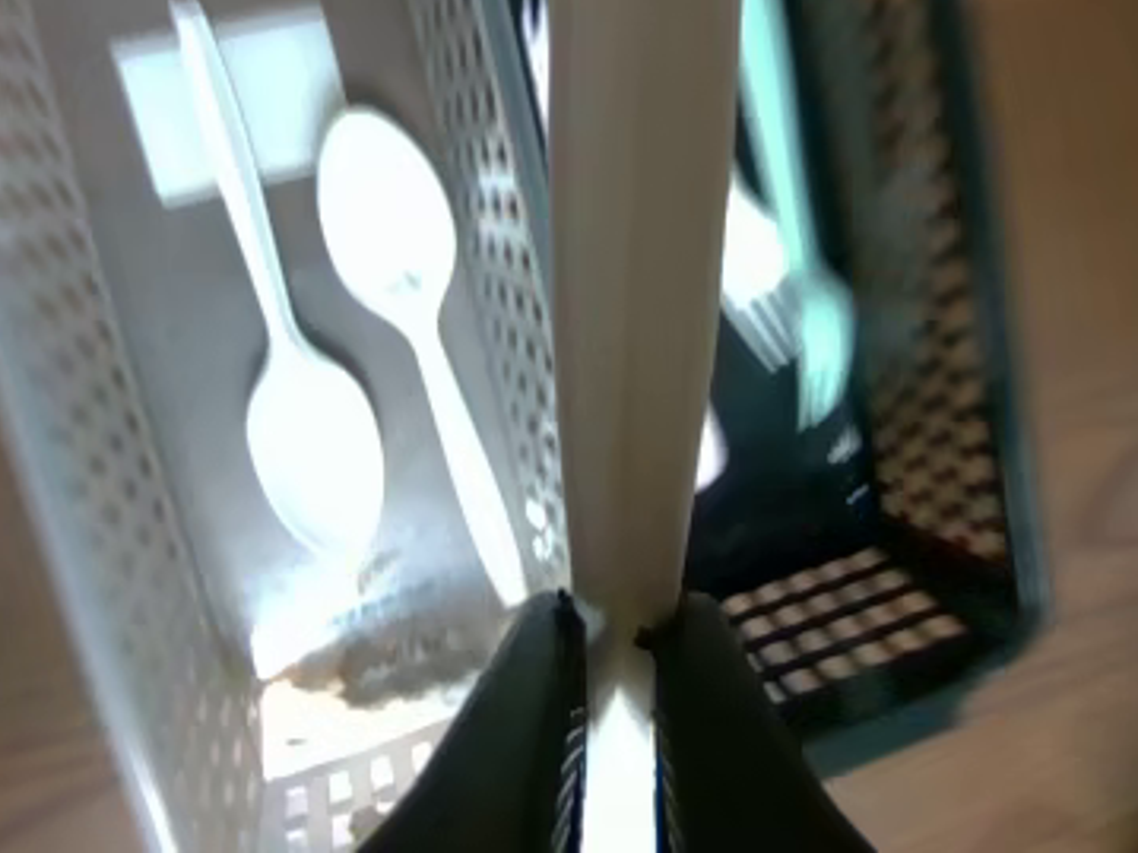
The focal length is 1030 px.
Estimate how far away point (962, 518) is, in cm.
32.3
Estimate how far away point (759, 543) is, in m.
0.363
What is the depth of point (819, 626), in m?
0.326
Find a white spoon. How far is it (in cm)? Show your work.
Pixel: (315, 429)
Edges: (171, 12), (354, 562)
Size in the image = √((354 - 171)² + (562 - 12)²) = 580 px
Real size ≈ 17.5 cm
Distance = focal length · real size / size in the image = 1030 · 17.5 / 580 = 31.1 cm
